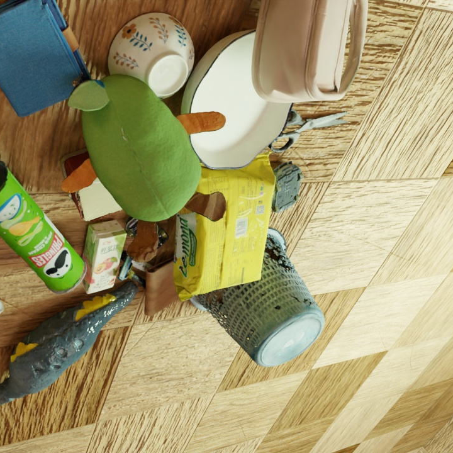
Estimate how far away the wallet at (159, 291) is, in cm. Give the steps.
Endpoints: (172, 260), (146, 315)
Actual size ≈ 11.0 cm
Size in pixels = √((172 - 146)² + (315 - 260)²) = 61 px
Focal length ≈ 580 px
Distance from the camera = focal length · actual size / size in pixels = 580 · 11.0 / 61 = 104.6 cm
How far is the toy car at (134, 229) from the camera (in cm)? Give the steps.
Endpoints: (125, 223), (168, 239)
Actual size ≈ 7.4 cm
Size in pixels = √((168 - 125)² + (239 - 223)²) = 46 px
Distance from the camera = focal length · actual size / size in pixels = 580 · 7.4 / 46 = 93.3 cm
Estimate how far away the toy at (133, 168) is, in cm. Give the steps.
Endpoints: (138, 79), (139, 262)
Actual size ≈ 23.1 cm
Size in pixels = √((139 - 138)² + (262 - 79)²) = 183 px
Distance from the camera = focal length · actual size / size in pixels = 580 · 23.1 / 183 = 73.2 cm
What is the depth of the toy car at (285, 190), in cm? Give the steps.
Endpoints: (287, 162), (285, 209)
Actual size ≈ 8.5 cm
Size in pixels = √((287 - 285)² + (209 - 162)²) = 47 px
Distance from the camera = focal length · actual size / size in pixels = 580 · 8.5 / 47 = 104.9 cm
